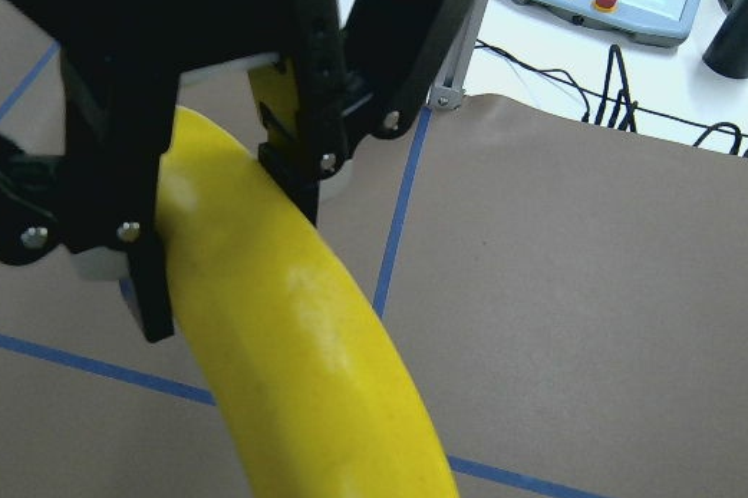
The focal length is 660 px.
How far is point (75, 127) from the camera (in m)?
0.136
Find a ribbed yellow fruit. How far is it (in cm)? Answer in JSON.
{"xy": [318, 398], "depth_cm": 13.9}
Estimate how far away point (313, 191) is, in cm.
17.8
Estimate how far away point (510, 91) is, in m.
0.873
